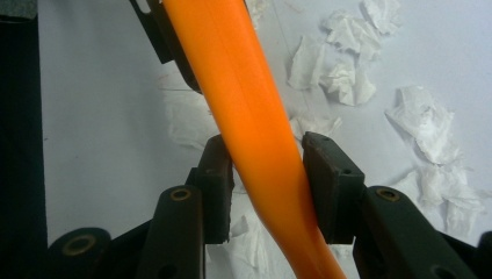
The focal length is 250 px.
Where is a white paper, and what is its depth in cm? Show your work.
Position in the image: (424, 119)
Opposite edges: (399, 91), (457, 154)
Span in pixels = √((457 - 399)² + (154 - 91)²) = 86 px
Physical span ≈ 7.4 cm
Distance from the camera = focal length × physical span / span in pixels = 250 × 7.4 / 86 = 21.5 cm
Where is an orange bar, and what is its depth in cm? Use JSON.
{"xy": [210, 21], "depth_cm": 6.8}
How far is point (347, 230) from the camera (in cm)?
7.5
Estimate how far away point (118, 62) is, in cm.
19.9
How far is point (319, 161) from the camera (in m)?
0.082
